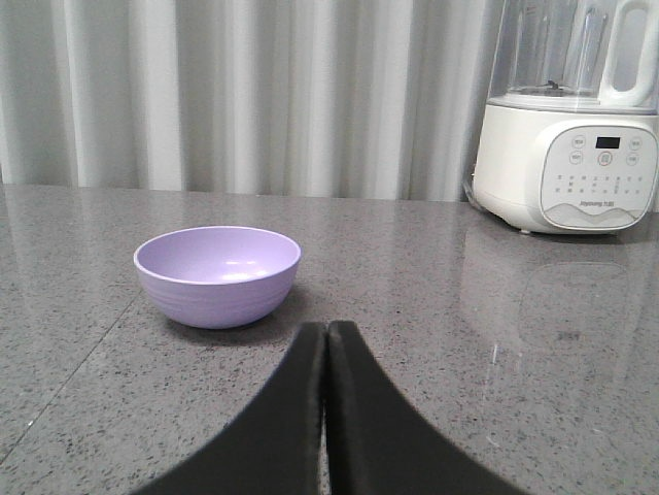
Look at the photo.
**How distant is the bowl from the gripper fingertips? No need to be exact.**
37 cm

